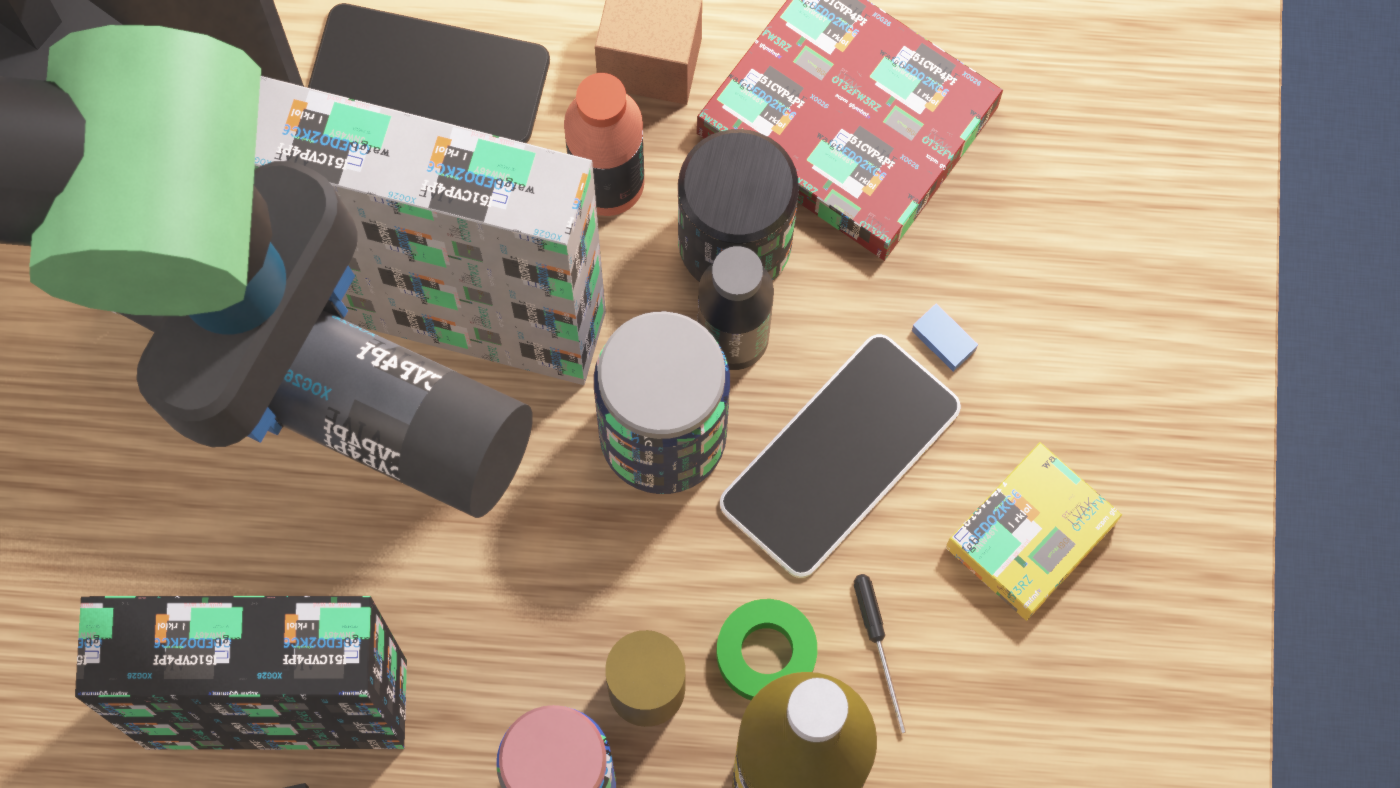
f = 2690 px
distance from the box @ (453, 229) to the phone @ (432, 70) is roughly 1.0 ft
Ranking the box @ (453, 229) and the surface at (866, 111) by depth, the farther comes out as the surface at (866, 111).
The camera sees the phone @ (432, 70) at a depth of 5.8 ft.
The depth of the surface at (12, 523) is 5.5 ft.
